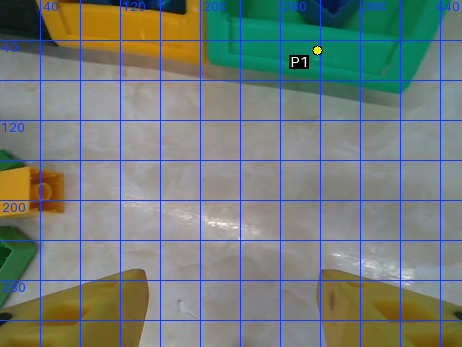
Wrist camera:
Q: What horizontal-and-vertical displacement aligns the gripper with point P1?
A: right by 4.9 cm and up by 6.7 cm
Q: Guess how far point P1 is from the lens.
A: about 15.9 cm
